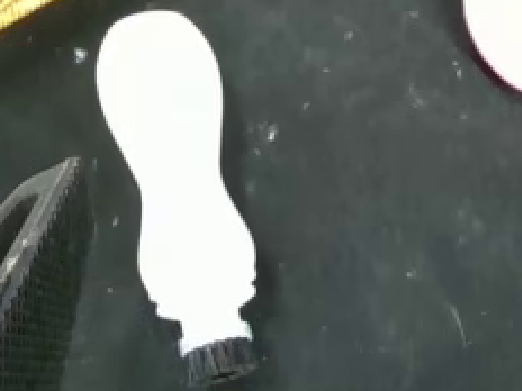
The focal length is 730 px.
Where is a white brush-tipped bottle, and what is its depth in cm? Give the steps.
Position in the image: (158, 68)
Edges: (144, 12), (218, 380)
Apparent size = √((218 - 144)² + (380 - 12)²) = 375 px
Real size ≈ 14.7 cm
Depth = focal length × real size / apparent size = 730 × 14.7 / 375 = 28.6 cm
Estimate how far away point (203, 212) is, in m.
0.27
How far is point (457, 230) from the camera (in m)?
0.32
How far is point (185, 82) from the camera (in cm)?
29.0
